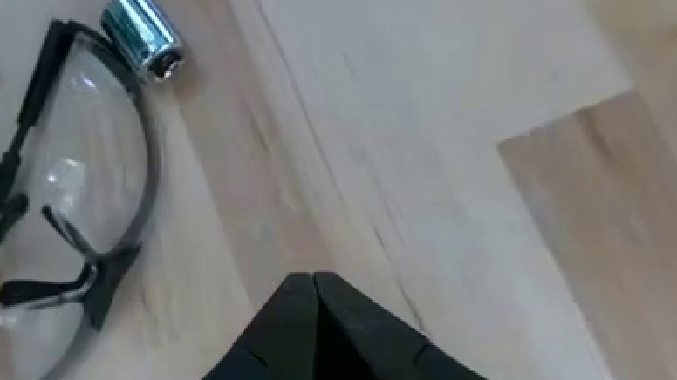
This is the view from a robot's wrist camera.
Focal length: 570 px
How far off is the spot at column 182, row 149 from whoever took this picture? A rough figure will do. Reply in plain English.
Answer:
7 inches, roughly.
So how far away from us is the spot at column 363, row 115 in this picture? A rough figure will do. Reply in plain English.
Answer:
Close to 7 inches.
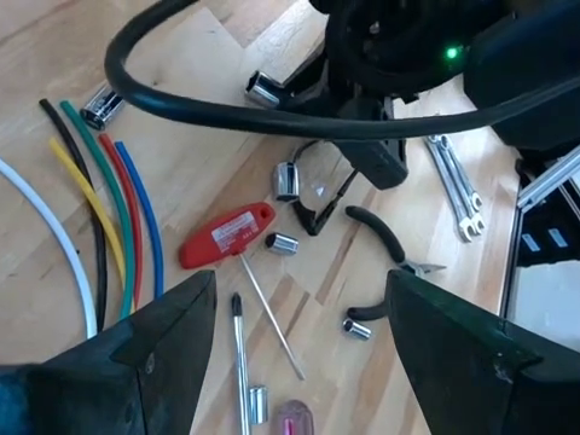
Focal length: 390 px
How far off is the spot at column 302, row 222 from whoever took this picture? A rough figure will do. Reply in plain English.
Answer:
12 inches, roughly.
So how far away from us is the spot at column 288, row 92 in this picture? A rough figure will do. Reply in plain English.
Answer:
Close to 12 inches.
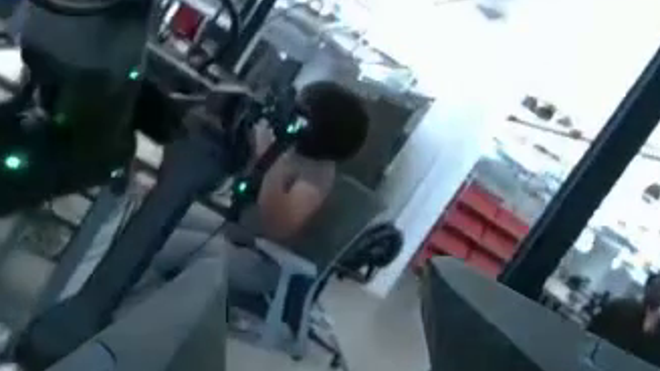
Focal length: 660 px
How far off is the spot at column 636, row 121 from whoever took this picture? A rough figure will do. Reply in plain English.
Answer:
28 inches, roughly.
So how far away from us is the spot at column 87, row 79 in this picture? A rough figure will do. Reply in plain English.
Answer:
Close to 13 inches.
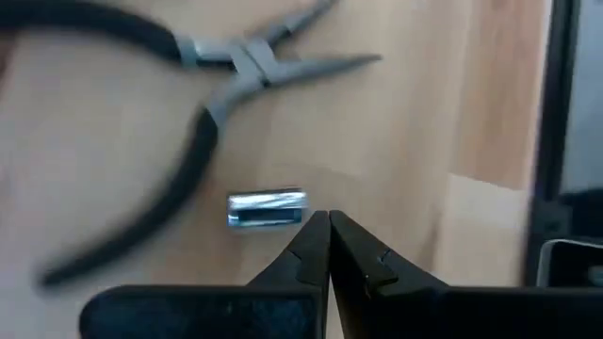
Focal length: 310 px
How far off is the spot at column 54, row 88 from whoever took this picture? A rough figure will do. Reply in plain English.
Answer:
4 inches, roughly.
So how far away from us is the spot at column 477, row 199 in this picture? A rough figure will do. Reply in plain English.
Answer:
Close to 6 inches.
